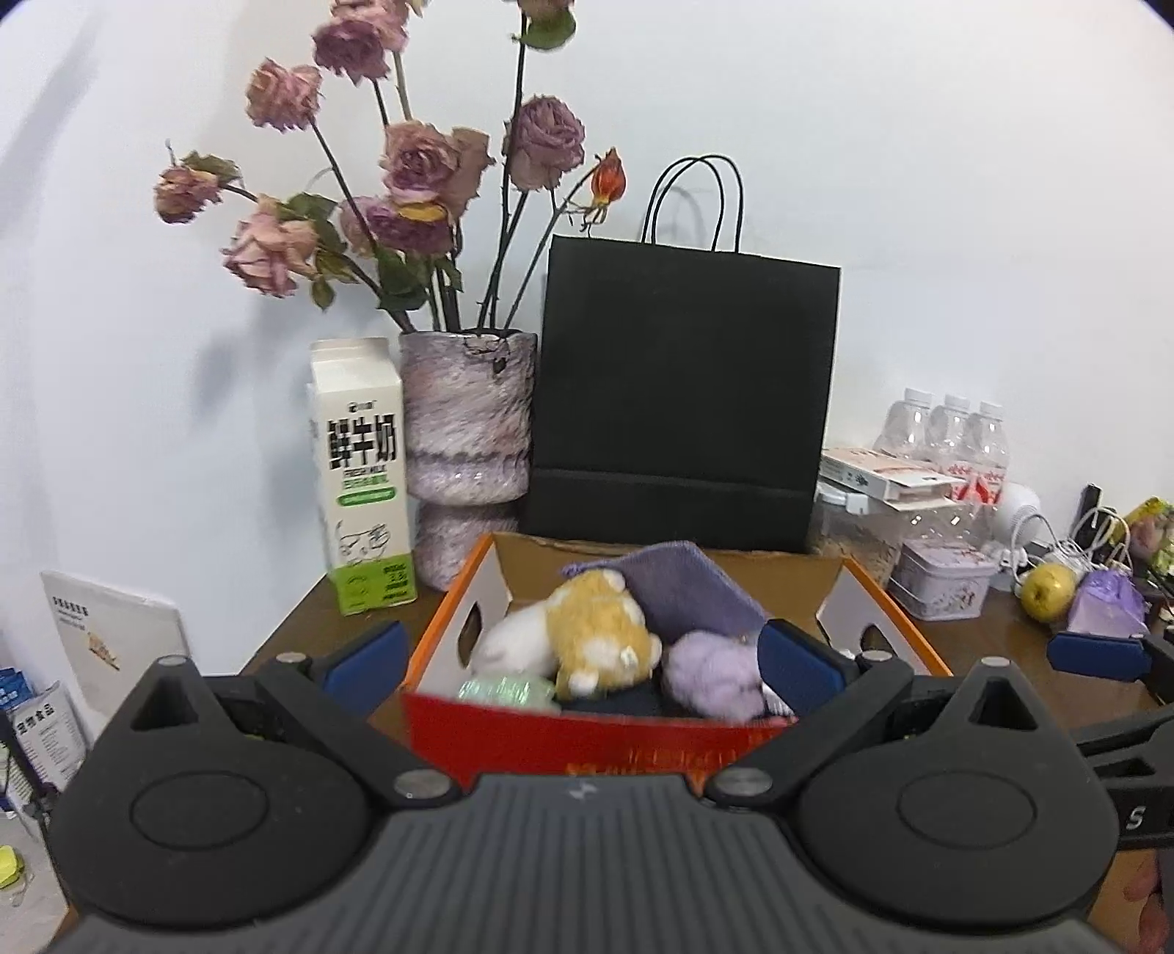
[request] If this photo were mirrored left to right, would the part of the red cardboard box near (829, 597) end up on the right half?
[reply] no
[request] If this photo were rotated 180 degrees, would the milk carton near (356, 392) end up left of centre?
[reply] no
